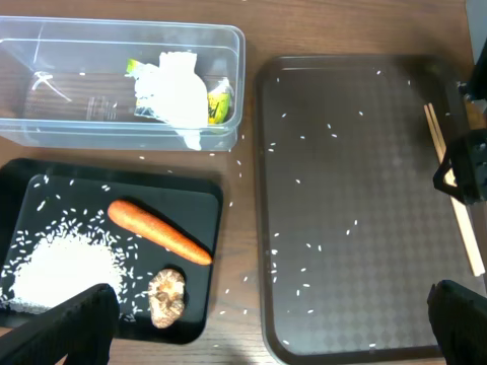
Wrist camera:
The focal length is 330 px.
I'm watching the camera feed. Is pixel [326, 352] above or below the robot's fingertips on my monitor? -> below
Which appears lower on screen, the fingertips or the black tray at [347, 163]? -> the fingertips
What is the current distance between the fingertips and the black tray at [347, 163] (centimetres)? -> 37.1cm
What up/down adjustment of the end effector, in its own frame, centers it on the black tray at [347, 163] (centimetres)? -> down by 10.2cm
